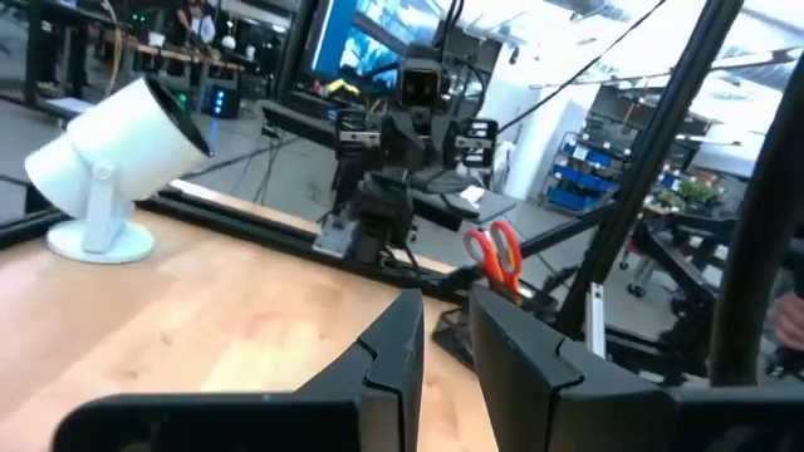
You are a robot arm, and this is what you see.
(1) gripper to the scissors at pixel (x=499, y=251): go left or go right?
A. right
B. left
Solution: A. right
(2) How far ahead along the tool axis is the scissors at pixel (x=499, y=251) from the TCP?
A. 65cm
B. 40cm
Solution: B. 40cm
